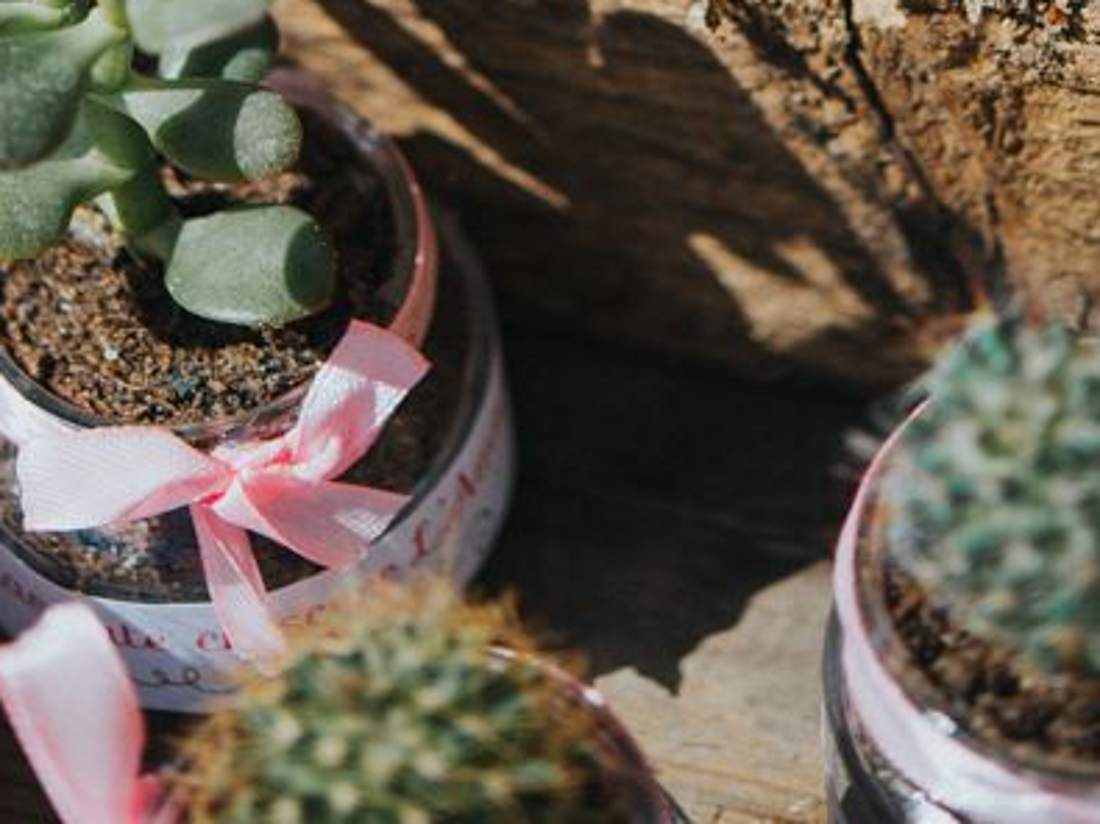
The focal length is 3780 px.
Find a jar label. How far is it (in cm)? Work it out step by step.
Position in the image: (193, 633)
Endpoints: (15, 633), (505, 505)
Size in pixels = sqrt((505 - 15)**2 + (633 - 505)**2) = 506 px
Physical size ~ 6.5 cm
Distance from the camera = focal length * physical size / size in pixels = 3780 * 6.5 / 506 = 48.6 cm
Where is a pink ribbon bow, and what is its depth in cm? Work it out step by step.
Position in the image: (240, 482)
Endpoints: (34, 530), (424, 374)
Size in pixels = sqrt((424 - 34)**2 + (530 - 374)**2) = 420 px
Physical size ~ 5.1 cm
Distance from the camera = focal length * physical size / size in pixels = 3780 * 5.1 / 420 = 45.9 cm
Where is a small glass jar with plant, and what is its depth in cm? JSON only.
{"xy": [157, 226], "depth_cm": 46.5}
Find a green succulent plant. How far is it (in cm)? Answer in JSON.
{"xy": [76, 15], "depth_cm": 44.1}
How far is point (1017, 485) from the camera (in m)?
0.391
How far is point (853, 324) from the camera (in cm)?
53.0
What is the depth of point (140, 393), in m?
0.470
